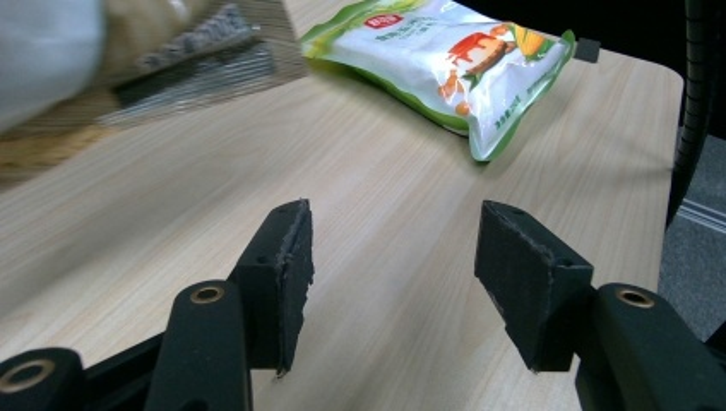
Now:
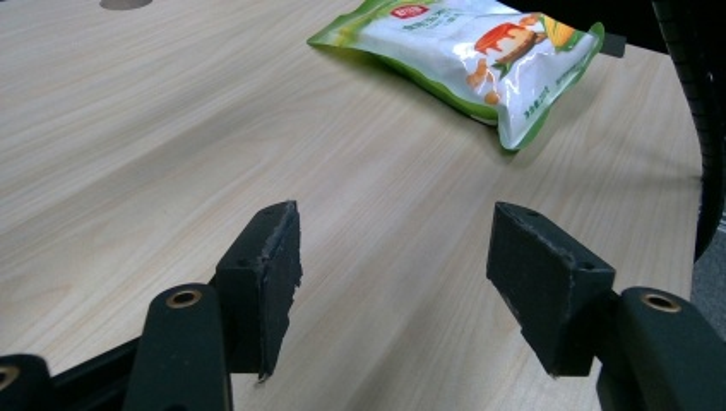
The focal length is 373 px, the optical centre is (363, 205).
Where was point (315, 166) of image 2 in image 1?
[286, 182]
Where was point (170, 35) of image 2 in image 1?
hidden
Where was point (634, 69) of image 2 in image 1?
[608, 73]
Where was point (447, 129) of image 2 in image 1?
[420, 140]
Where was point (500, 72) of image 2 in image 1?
[471, 83]
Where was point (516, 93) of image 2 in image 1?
[486, 103]
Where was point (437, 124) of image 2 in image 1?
[410, 135]
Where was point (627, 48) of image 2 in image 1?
[601, 53]
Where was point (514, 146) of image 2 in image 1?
[485, 157]
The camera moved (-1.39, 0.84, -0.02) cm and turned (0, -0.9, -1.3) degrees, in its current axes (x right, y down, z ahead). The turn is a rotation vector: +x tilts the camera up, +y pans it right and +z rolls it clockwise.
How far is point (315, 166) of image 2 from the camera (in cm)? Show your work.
Same point in image 1: (286, 182)
Lens distortion: small
Without the rotation = (286, 182) rotated by (0, 0.9, 1.3) degrees = (293, 180)
Shift in x = 293 - 315 = -22 px
Pixels from centre = 293 - 363 = -70 px
Depth = (focal length · move right - pixels from centre · move ahead) / shift = (373 · (-1.39) - (-70) · (-0.02)) / (-22) = (-518.47 - 1.4) / (-22) = -519.87 / (-22) = 23.6 cm
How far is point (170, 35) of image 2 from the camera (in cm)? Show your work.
Same point in image 1: hidden, so can't triangulate
Depth by eye ≈ 33.2 cm
